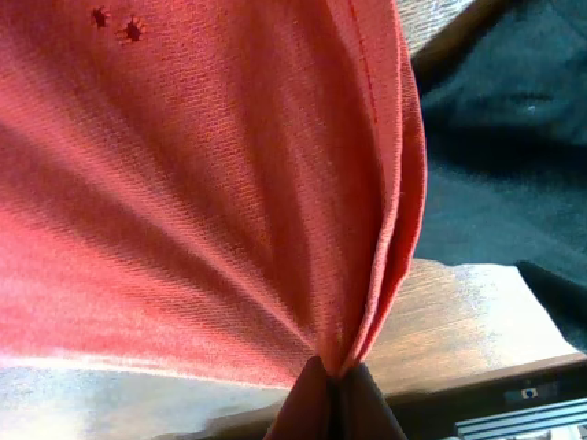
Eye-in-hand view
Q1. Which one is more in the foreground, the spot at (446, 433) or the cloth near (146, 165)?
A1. The cloth near (146, 165)

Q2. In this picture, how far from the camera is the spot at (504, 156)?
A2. 12.3 cm

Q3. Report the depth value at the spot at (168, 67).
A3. 10.9 cm

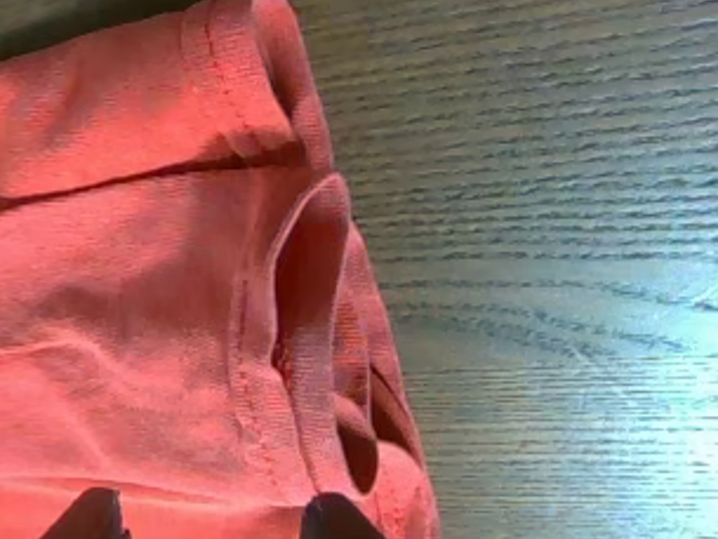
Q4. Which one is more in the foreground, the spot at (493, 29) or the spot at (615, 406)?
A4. The spot at (493, 29)

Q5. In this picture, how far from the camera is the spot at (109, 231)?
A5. 15.2 cm

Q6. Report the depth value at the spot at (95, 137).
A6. 14.2 cm

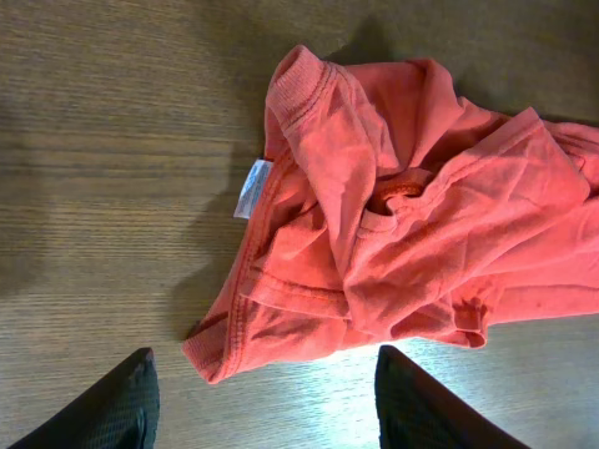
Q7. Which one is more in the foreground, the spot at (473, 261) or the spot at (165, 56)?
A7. The spot at (165, 56)

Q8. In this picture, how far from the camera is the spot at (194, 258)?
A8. 21.6 cm

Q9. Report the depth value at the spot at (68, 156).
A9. 18.3 cm

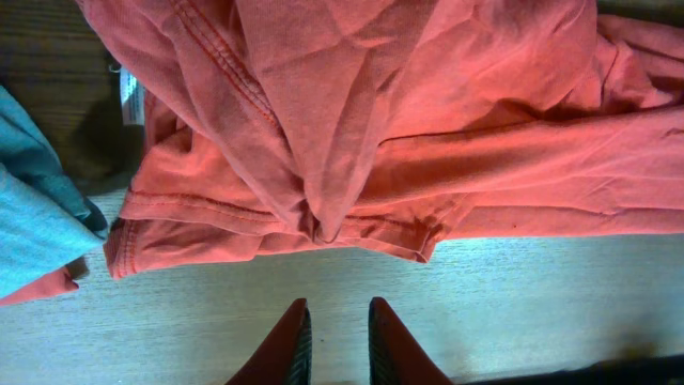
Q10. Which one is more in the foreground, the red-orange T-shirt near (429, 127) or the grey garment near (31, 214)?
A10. The grey garment

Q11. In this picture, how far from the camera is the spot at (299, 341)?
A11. 8.9 cm

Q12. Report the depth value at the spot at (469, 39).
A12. 14.8 cm

